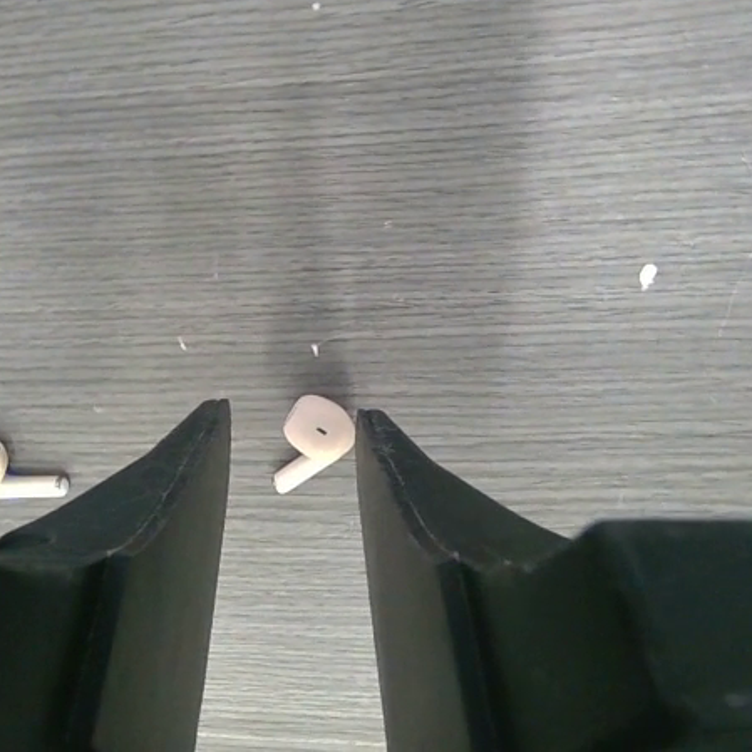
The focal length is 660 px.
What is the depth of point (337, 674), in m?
0.207
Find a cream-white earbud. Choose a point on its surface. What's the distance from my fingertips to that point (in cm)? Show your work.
Where the fingertips would meet: pixel (290, 428), depth ≈ 14.9 cm
Cream-white earbud: pixel (320, 429), depth ≈ 16.8 cm
Ahead = object depth - fingertip depth = 16.8 - 14.9 = 1.9 cm
Right of the fingertips ≈ 0.7 cm
Down from the fingertips ≈ 0.3 cm
Distance = sqrt(ahead^2 + right^2 + down^2) = sqrt(1.9^2 + 0.7^2 + 0.3^2) = 2.0 cm
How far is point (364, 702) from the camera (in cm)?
21.0
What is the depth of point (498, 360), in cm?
16.3
